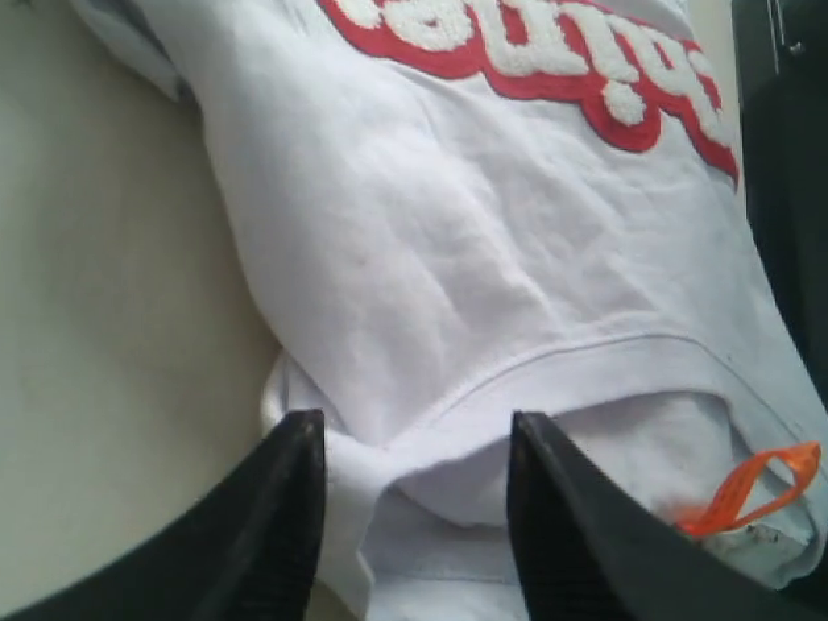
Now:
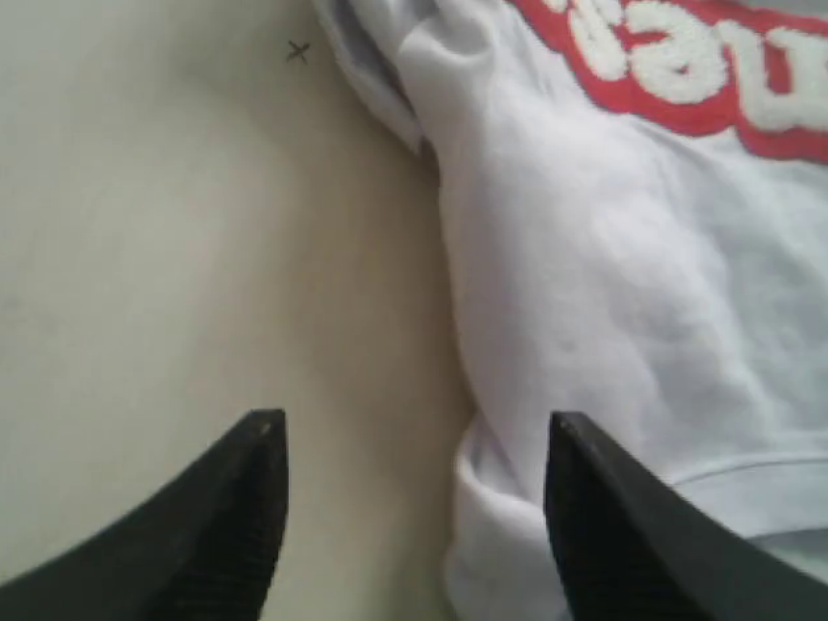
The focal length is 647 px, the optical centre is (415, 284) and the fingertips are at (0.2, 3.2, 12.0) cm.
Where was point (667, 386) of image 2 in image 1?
[458, 295]
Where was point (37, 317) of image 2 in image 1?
out of view
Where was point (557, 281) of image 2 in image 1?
[334, 198]
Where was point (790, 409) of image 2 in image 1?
[569, 305]
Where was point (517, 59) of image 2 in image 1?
out of view
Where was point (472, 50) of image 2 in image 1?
out of view
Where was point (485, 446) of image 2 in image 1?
[292, 375]
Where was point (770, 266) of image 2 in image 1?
[530, 187]
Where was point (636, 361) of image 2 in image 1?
[425, 274]
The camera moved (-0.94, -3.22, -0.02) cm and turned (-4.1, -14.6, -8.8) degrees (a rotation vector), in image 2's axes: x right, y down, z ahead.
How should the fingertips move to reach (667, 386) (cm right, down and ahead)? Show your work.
In image 1: (458, 295)
Lens distortion: small
With the camera's turn undone = (458, 295) rotated by (4.1, 14.6, 8.8) degrees = (631, 268)
Shift in y = 268 - 386 = -118 px
Pixels from centre = 268 - 284 = -16 px
Depth = (focal length * move down - pixels from centre * move ahead) / shift = (647 * (-3.22) - (-16) * (-0.02)) / (-118) = (-2083.34 - 0.32) / (-118) = -2083.66 / (-118) = 17.7 cm
Right of the camera = (x - centre x) * depth / focal length = (667 - 415) * 17.7 / 647 = 6.9 cm
Down from the camera = (y - centre y) * depth / focal length = (386 - 284) * 17.7 / 647 = 2.8 cm
From the fingertips = (right, down, depth) - fingertips = (6.9, 2.8, 17.7) - (0.2, 3.2, 12.0) = (6.7, -0.4, 5.7) cm
Between the fingers? no
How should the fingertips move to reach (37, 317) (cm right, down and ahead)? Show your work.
In image 1: out of view, so can't triangulate
Depth ~ 15.7 cm
Right of the camera = (x - centre x) * depth / focal length = (37 - 415) * 15.7 / 647 = -9.2 cm
Down from the camera = (y - centre y) * depth / focal length = (317 - 284) * 15.7 / 647 = 0.8 cm
From the fingertips = (right, down, depth) - fingertips = (-9.2, 0.8, 15.7) - (0.2, 3.2, 12.0) = (-9.4, -2.4, 3.7) cm
Between the fingers? no
